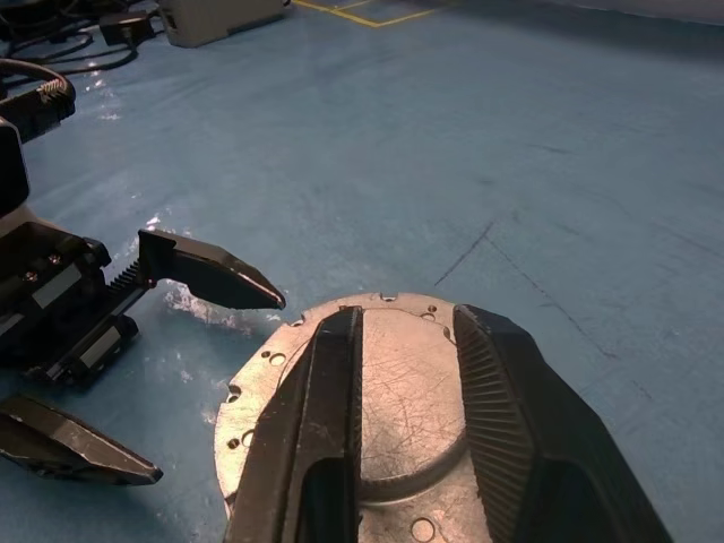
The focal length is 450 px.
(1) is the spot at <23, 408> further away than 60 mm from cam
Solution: Yes.
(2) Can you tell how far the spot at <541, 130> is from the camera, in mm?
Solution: 327 mm.
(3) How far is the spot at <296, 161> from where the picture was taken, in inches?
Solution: 13.4 in.
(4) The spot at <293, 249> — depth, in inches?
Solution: 10.2 in.
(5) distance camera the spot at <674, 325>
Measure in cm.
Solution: 18.5 cm.
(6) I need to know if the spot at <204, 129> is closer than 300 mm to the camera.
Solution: No.
